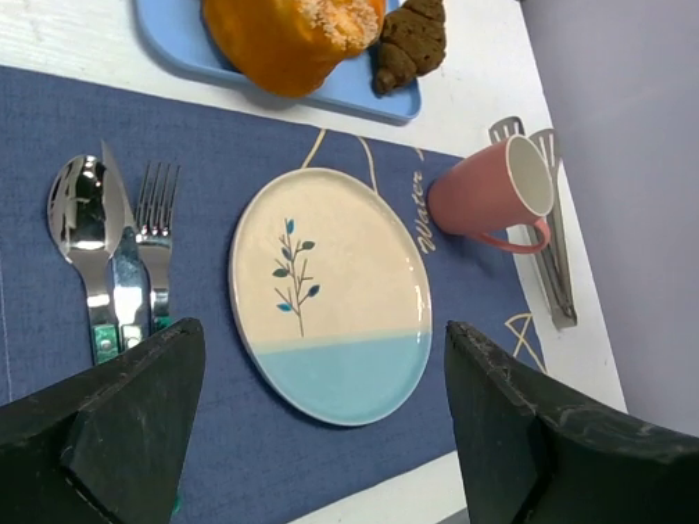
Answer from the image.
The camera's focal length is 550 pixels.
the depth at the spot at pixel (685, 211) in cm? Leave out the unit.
77.6

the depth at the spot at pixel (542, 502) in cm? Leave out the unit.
7.8

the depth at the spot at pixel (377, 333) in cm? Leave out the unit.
45.9

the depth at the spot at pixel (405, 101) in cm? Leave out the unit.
58.2

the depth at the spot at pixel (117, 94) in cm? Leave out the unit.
35.7

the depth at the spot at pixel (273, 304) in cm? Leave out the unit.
39.4

